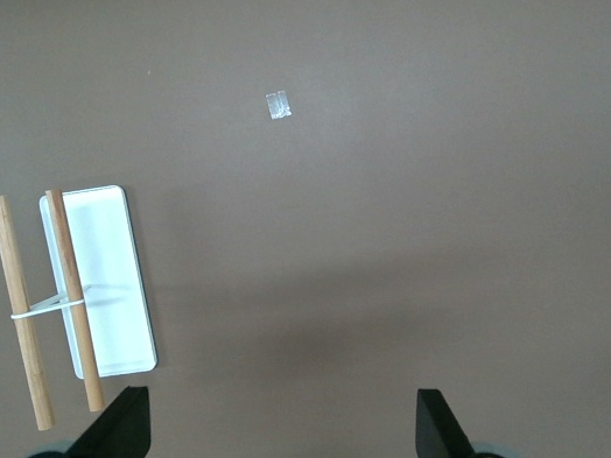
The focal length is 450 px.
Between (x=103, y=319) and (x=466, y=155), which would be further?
(x=103, y=319)

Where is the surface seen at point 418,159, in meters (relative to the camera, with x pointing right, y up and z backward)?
(0.136, 0.085, -0.544)

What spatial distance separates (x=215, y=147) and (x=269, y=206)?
0.322 feet

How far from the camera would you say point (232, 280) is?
1.868 ft

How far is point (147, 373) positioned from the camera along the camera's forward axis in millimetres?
588

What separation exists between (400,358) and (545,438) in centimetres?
22.0

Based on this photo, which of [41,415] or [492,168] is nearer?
[41,415]

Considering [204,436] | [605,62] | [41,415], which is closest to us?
[41,415]

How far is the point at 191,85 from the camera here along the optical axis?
1.781 ft

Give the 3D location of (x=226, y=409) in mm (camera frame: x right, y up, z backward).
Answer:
(-102, -235, -590)

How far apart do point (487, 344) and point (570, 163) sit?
0.805 ft

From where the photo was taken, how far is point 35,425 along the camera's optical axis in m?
0.602

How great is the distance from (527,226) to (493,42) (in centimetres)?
22.5

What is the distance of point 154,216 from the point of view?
0.563 meters

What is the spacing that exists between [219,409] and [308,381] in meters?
0.122

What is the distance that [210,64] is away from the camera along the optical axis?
1.768 ft

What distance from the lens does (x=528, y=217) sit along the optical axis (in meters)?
0.548

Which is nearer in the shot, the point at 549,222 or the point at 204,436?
the point at 549,222

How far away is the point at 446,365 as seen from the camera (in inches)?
22.58

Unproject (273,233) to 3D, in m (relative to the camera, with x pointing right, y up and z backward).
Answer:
(-0.039, -0.006, -0.561)

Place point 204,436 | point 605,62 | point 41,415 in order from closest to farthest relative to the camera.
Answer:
1. point 41,415
2. point 605,62
3. point 204,436

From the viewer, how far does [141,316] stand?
57.6 centimetres

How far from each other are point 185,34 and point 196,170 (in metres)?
0.162
